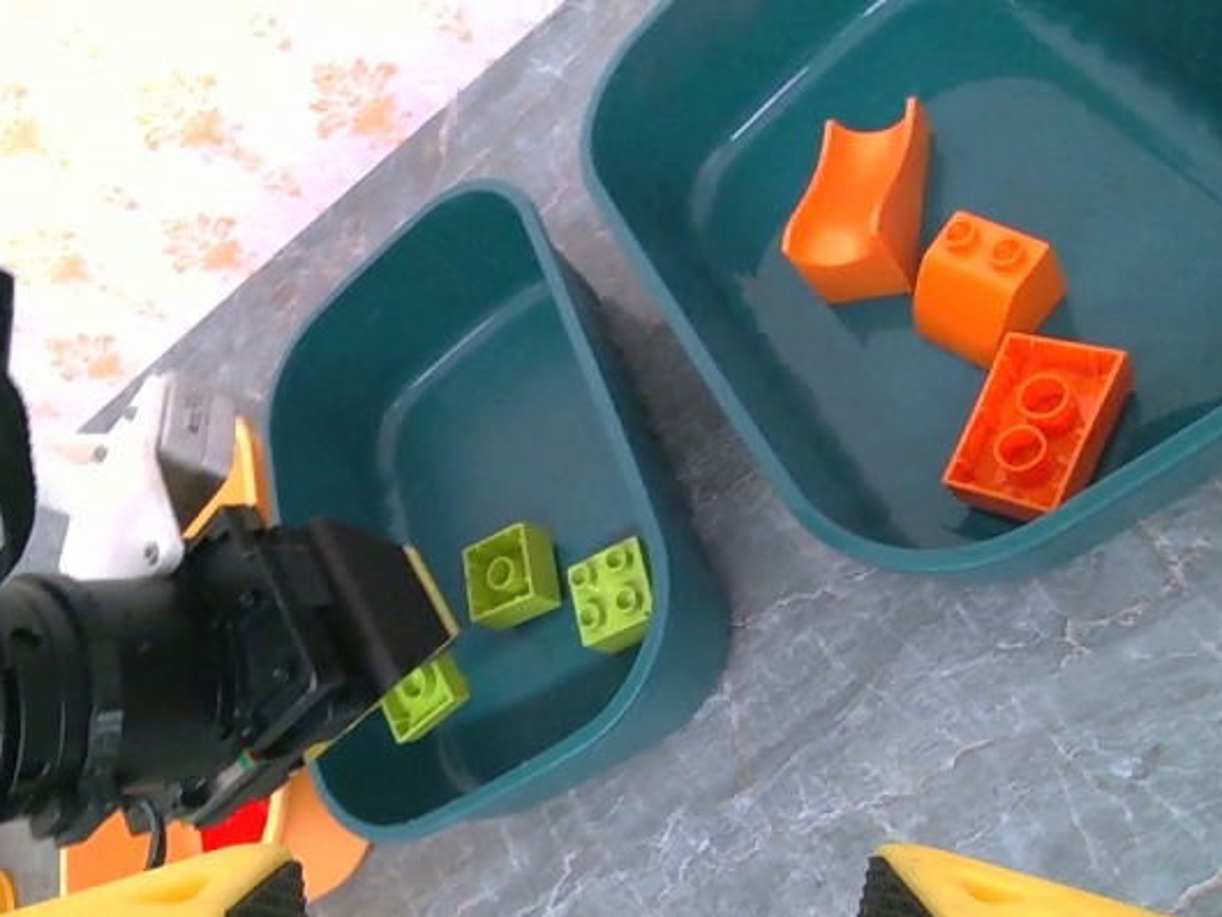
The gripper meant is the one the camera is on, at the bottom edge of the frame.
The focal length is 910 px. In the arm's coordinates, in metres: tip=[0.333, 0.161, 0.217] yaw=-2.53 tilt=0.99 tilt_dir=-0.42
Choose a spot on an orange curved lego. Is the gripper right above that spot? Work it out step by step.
Orange curved lego: at (858, 218)
Where the gripper would land: (1036, 876)
Gap right in the image ≈ -0.014 m
Gap up in the image ≈ 0.204 m
Image right, in the arm's axes = (cos(yaw), sin(yaw)) = (cos(-2.53), sin(-2.53)) = (-0.819, -0.574)
Image up, in the arm's axes = (-sin(yaw), cos(yaw)) = (0.574, -0.819)
Move = gap right * image right + gap up * image up = -0.014 * (-0.819, -0.574) + 0.204 * (0.574, -0.819) = (0.129, -0.159) m
Goal = tip + move = (0.333, 0.161) + (0.129, -0.159) = (0.462, 0.002) m
Length of the move = sqrt(0.129^2 + (-0.159)^2) = 0.205 m
Lined up (within 0.02 m)? 0.205 >= 0.02, so no
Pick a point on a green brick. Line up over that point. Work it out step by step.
Green brick: at (606, 583)
Where the gripper would land: (1036, 876)
Gap right in the image ≈ -0.123 m
Gap up in the image ≈ 0.101 m
Image right, in the arm's axes = (cos(yaw), sin(yaw)) = (cos(-2.53), sin(-2.53)) = (-0.819, -0.574)
Image up, in the arm's axes = (-sin(yaw), cos(yaw)) = (0.574, -0.819)
Move = gap right * image right + gap up * image up = -0.123 * (-0.819, -0.574) + 0.101 * (0.574, -0.819) = (0.159, -0.012) m
Goal = tip + move = (0.333, 0.161) + (0.159, -0.012) = (0.492, 0.149) m
Length of the move = sqrt(0.159^2 + (-0.012)^2) = 0.159 m
Lined up before moving (within 0.02 m)? 0.159 >= 0.02, so no
